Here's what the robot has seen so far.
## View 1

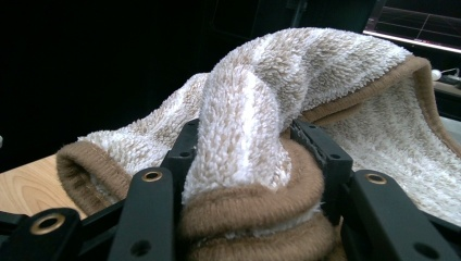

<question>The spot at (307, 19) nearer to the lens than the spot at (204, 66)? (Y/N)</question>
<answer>N</answer>
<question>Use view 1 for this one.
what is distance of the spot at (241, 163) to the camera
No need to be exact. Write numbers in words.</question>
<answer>seven centimetres</answer>
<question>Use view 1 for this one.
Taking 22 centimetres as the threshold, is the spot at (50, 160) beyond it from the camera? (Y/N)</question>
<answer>Y</answer>
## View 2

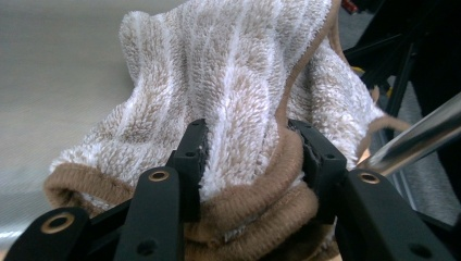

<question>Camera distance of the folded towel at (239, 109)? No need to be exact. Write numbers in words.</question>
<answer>nine centimetres</answer>
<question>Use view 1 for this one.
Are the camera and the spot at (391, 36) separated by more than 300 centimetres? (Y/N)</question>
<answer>N</answer>
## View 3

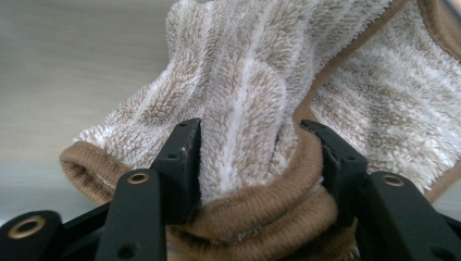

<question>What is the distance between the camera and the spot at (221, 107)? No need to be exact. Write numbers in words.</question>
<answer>nine centimetres</answer>
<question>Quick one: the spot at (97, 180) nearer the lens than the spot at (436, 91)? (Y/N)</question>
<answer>Y</answer>
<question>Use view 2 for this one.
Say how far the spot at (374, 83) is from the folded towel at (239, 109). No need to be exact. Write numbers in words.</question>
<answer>one hundred twenty-nine centimetres</answer>
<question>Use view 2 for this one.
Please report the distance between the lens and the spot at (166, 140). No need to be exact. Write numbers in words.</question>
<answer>ten centimetres</answer>
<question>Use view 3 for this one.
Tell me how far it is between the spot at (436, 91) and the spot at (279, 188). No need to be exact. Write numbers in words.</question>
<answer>fifteen centimetres</answer>
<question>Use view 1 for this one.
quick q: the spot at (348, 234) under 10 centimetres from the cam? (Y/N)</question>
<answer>Y</answer>
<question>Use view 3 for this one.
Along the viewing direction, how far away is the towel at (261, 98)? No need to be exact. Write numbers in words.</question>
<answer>nine centimetres</answer>
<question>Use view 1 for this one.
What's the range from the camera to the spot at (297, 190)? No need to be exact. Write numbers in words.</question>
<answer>seven centimetres</answer>
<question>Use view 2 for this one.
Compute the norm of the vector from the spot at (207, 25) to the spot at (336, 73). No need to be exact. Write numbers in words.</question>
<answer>eight centimetres</answer>
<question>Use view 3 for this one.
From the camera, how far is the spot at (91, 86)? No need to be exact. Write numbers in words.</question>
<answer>thirteen centimetres</answer>
